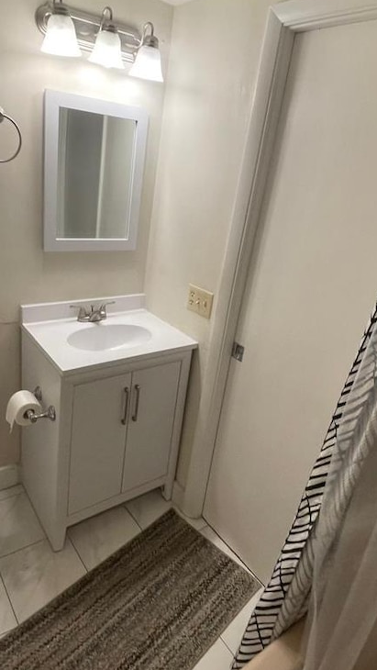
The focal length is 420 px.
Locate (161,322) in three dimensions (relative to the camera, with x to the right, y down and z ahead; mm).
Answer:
(-133, -66, 2025)

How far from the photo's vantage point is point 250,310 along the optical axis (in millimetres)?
1668

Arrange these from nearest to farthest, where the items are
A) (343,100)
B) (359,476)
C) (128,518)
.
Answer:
(359,476) < (343,100) < (128,518)

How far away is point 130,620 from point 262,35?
2.11 meters

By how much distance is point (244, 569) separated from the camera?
1.87 meters

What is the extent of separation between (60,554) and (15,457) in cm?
52

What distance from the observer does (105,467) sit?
1.78m

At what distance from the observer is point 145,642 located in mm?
1544

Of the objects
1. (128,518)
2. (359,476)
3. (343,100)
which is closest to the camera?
(359,476)

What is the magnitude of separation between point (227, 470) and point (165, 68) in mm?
1769

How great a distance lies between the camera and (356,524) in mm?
945

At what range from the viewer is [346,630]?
955 millimetres

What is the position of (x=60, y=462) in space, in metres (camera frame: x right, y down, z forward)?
(-0.49, 0.48, 1.62)

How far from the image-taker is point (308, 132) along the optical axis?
1365 millimetres

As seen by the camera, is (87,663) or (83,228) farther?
(83,228)

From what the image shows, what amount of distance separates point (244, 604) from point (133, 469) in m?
0.67

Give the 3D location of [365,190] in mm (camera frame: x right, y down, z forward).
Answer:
(514, -427, 1254)

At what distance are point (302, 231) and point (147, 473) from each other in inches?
49.4

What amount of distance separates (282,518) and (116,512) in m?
0.78

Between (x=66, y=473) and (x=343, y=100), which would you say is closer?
(x=343, y=100)

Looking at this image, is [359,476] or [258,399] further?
[258,399]

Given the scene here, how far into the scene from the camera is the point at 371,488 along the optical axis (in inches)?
36.7

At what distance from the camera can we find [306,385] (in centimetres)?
151
